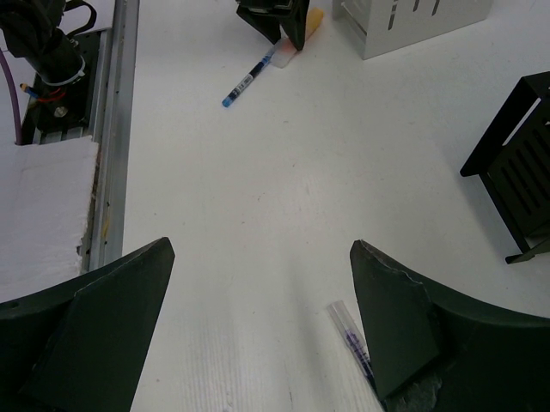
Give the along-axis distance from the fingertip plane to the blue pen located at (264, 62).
Estimated 377mm.

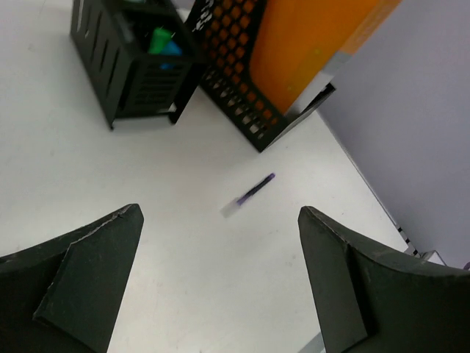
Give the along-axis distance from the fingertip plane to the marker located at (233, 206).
Estimated 169mm.

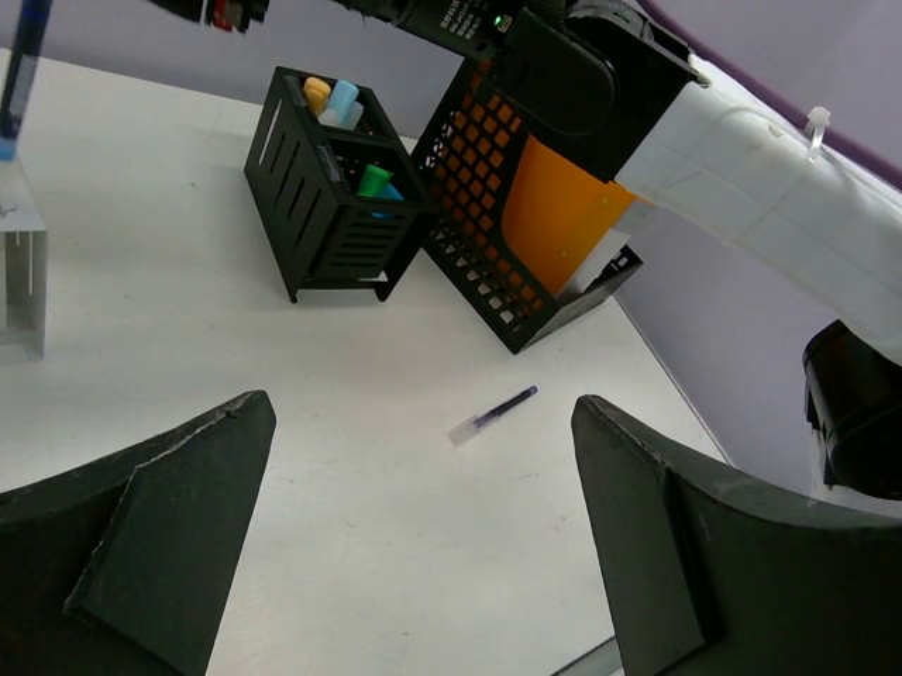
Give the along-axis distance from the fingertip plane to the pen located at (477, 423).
Estimated 207mm.

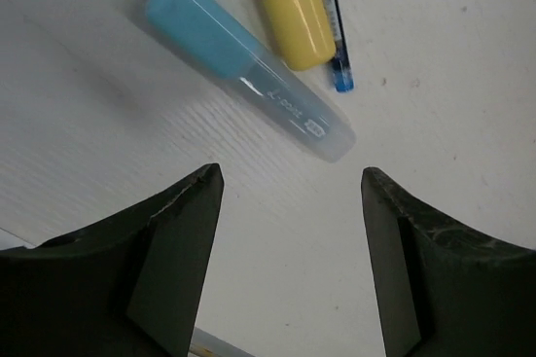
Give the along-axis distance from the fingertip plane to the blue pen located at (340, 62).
Estimated 60mm.

